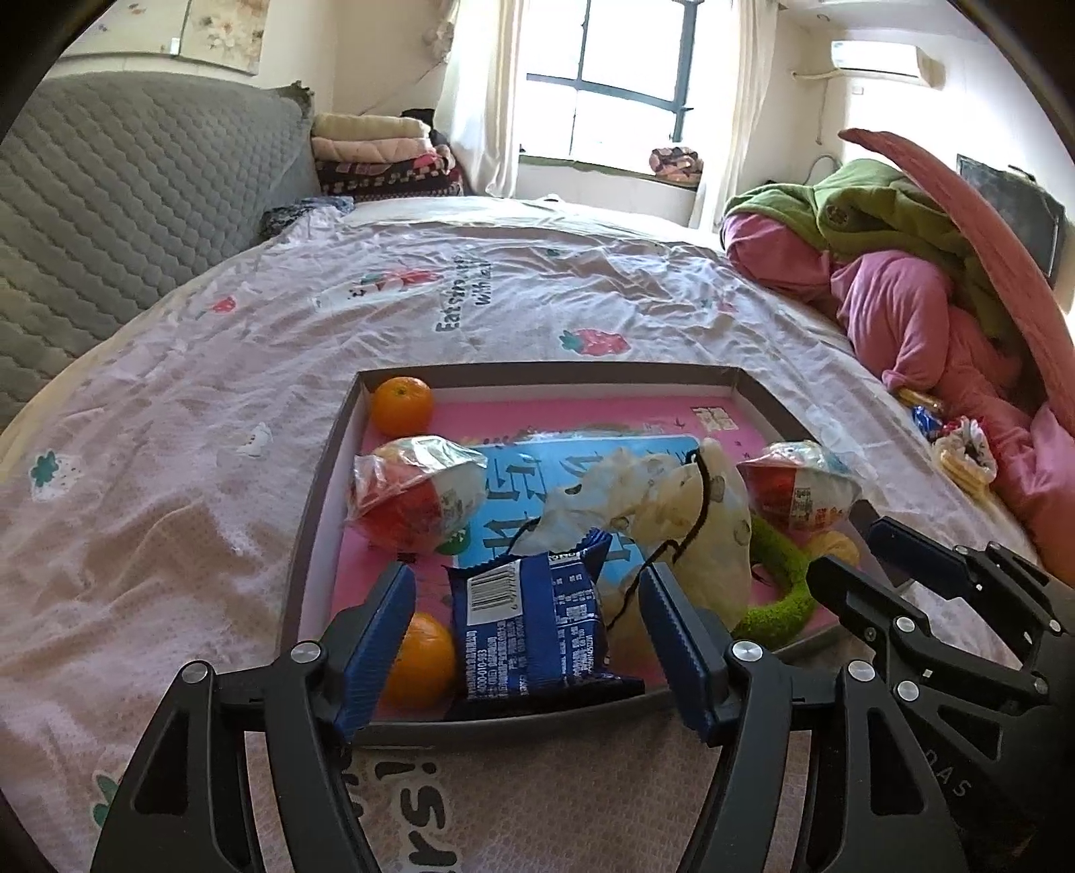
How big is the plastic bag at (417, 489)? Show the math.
Physical size ≈ 5.0 cm
Edge pixels: (415, 552), (420, 436)
Apparent size = sqrt((420 - 415)^2 + (552 - 436)^2) = 116 px
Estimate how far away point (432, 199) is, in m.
1.29
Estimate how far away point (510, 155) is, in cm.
199.5
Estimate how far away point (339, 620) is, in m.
0.08
